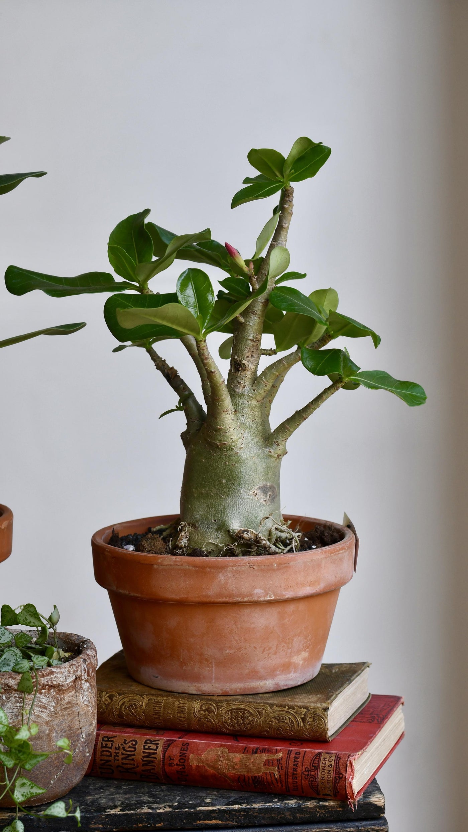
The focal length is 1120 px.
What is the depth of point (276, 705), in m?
0.803
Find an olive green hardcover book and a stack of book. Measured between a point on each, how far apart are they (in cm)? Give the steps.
Olive green hardcover book: pixel (239, 710), depth ≈ 80.7 cm
Stack of book: pixel (247, 734), depth ≈ 80.3 cm
Gap in the image plane ≈ 1.7 cm
Depth gap = 80.7 - 80.3 = 0.4 cm
Straight-line distance = √(gap in the image plane² + depth gap²) = √(1.7² + 0.4²) = 1.7 cm
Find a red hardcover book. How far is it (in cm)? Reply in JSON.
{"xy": [257, 757], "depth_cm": 77.7}
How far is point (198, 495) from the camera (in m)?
0.889
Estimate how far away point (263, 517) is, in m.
0.887
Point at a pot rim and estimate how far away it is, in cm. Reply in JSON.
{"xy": [216, 559], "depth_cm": 80.9}
